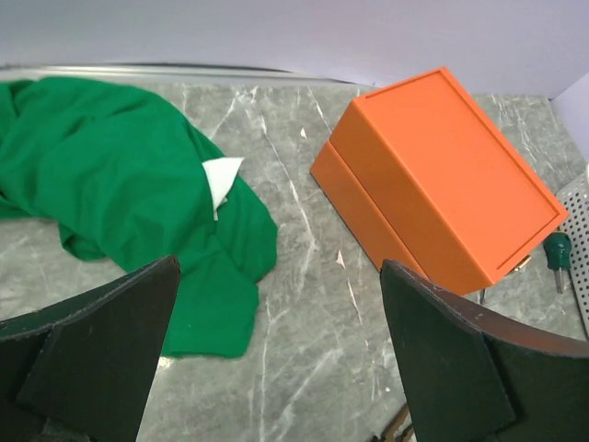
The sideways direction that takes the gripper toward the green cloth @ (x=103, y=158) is left.
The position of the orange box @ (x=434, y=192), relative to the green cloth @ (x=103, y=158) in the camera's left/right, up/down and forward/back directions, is 33 cm to the right, 4 cm down and 1 cm back.
